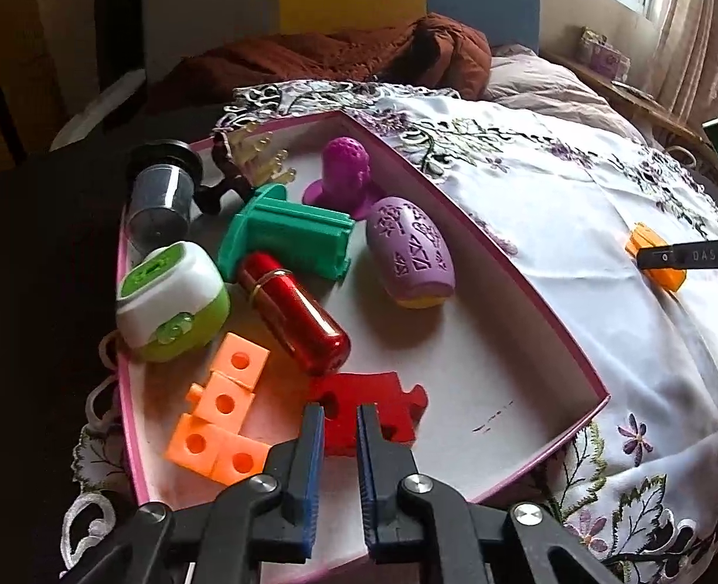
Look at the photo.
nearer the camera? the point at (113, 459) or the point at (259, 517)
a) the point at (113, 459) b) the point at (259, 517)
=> b
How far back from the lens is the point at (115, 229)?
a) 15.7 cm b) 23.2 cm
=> b
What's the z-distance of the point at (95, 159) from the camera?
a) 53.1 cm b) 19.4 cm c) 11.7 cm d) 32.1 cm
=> d
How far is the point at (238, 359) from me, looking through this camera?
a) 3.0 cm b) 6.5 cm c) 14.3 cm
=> c
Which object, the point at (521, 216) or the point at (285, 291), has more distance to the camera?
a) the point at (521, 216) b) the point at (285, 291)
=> a
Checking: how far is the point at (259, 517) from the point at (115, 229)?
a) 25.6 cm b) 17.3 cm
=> a
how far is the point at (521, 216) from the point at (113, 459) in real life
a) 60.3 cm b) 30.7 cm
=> b
